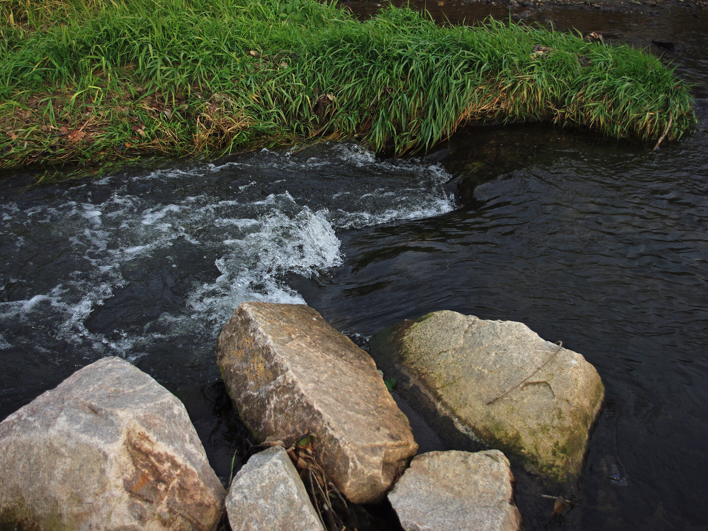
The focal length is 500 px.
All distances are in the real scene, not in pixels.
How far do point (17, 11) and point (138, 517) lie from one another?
680 centimetres

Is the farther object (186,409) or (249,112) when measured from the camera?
(249,112)

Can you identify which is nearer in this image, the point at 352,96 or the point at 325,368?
the point at 325,368

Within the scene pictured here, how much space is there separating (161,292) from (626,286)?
336cm

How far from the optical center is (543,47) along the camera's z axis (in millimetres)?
6266

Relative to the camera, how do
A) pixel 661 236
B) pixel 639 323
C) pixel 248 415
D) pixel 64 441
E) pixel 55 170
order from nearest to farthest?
pixel 64 441, pixel 248 415, pixel 639 323, pixel 661 236, pixel 55 170

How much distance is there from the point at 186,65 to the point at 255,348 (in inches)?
174

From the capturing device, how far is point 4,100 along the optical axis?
5.43m

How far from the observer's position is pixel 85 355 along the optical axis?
10.1ft

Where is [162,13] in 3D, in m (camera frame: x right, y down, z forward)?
(-2.38, -3.14, 6.14)

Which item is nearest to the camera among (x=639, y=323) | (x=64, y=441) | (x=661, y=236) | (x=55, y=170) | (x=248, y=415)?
(x=64, y=441)

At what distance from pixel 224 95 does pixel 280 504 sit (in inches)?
192

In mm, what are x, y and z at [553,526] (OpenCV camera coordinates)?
(897, 1171, 2237)

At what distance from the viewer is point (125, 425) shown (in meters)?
2.04

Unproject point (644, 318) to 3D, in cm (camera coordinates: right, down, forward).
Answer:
(191, 35, 329)

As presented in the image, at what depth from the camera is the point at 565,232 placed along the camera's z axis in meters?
4.16

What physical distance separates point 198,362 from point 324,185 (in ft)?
8.32

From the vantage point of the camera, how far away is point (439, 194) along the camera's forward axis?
5.02 metres

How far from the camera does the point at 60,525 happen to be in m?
1.95

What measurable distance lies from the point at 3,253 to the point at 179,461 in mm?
2883

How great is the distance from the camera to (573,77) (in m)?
5.93

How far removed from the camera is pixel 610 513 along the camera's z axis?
2.28 metres

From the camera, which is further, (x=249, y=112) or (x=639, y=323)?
(x=249, y=112)
